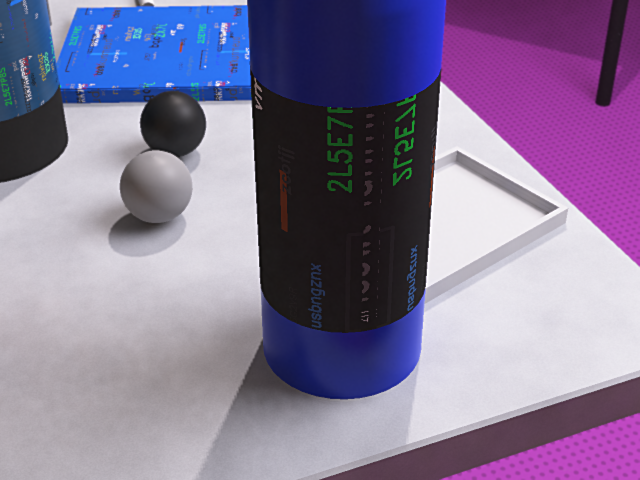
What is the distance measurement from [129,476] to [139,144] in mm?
269

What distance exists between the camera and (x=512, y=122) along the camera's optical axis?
1926 mm

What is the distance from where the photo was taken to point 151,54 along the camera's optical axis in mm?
737

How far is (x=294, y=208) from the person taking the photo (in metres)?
0.427

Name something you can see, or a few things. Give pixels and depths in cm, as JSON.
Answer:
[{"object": "ball", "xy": [173, 123], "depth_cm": 62.2}]

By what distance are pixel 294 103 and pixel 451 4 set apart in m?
2.020

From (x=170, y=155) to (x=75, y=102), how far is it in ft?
0.503

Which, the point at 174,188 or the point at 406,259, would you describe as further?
the point at 174,188

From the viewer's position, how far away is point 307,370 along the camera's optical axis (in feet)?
1.563

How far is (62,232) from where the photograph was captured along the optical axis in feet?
1.924

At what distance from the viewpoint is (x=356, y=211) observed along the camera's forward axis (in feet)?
1.381

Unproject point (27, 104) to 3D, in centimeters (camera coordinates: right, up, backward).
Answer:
(-16.8, 7.8, -61.1)

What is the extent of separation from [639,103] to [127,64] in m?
1.456

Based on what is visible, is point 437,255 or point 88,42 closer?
point 437,255

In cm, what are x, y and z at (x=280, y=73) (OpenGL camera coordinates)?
(-1.5, 6.2, -39.5)

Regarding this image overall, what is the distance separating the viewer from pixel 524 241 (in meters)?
0.572

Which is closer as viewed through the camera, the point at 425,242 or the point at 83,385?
the point at 425,242

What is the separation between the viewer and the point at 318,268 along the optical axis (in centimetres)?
44.0
